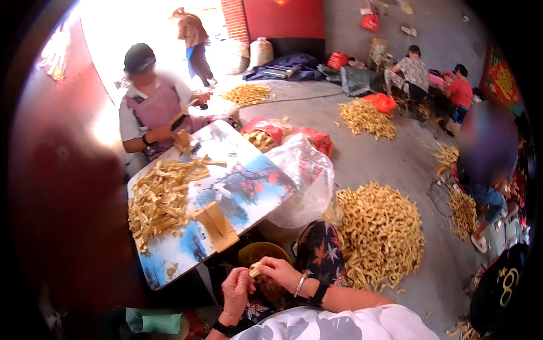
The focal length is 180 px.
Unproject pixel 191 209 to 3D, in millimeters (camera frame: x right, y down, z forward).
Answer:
(-260, 80, 526)

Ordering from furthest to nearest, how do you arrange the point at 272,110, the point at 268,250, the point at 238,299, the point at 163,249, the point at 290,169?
the point at 272,110 > the point at 268,250 > the point at 290,169 > the point at 163,249 > the point at 238,299

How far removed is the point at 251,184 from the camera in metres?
0.56

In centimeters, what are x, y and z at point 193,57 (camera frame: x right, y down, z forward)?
(-92.8, -153.4, 152.4)

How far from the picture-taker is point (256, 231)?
94.2 centimetres

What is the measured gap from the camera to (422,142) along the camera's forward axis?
1177mm

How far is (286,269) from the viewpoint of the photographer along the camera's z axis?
14.89 inches

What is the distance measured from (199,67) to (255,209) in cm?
211.2

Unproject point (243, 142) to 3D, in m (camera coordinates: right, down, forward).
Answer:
(-0.115, -0.177, 0.697)

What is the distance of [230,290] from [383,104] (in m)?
1.79

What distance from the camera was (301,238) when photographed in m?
0.59

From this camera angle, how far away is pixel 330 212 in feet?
2.62

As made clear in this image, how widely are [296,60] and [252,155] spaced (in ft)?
6.93

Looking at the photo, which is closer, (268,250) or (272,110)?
(268,250)

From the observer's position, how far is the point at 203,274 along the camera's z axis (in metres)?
0.87

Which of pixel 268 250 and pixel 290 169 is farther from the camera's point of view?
pixel 268 250

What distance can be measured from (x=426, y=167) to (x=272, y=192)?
140.9cm

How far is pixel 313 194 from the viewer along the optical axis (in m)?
0.67

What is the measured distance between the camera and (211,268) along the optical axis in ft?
1.81

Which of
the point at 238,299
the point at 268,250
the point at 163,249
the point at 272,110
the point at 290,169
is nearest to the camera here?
the point at 238,299

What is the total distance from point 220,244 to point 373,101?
1.80m

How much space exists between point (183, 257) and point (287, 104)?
1.58 metres

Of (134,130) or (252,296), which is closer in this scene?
(252,296)
